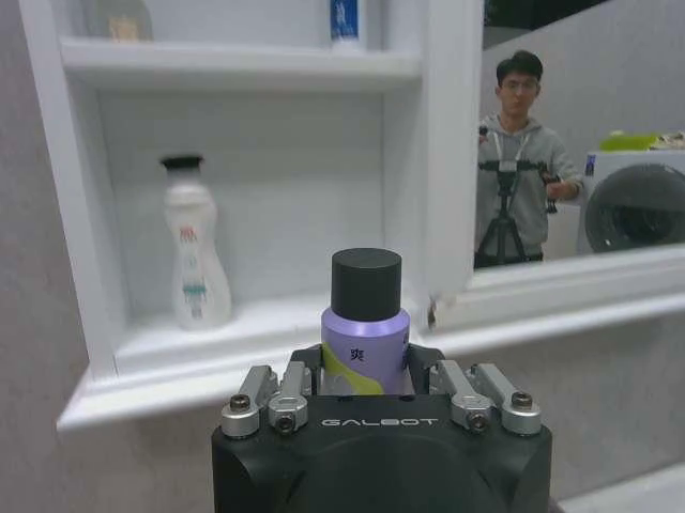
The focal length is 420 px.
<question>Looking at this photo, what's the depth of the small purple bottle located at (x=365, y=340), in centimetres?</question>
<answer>17.8 cm.</answer>
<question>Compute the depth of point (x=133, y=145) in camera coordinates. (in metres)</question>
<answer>0.369 m.</answer>
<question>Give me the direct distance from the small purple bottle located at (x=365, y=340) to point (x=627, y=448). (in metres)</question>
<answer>0.713 m.</answer>
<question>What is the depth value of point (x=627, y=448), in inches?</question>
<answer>26.3 in.</answer>
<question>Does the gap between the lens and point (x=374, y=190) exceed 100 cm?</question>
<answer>No.</answer>
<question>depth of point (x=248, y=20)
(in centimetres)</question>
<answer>37.7 cm.</answer>
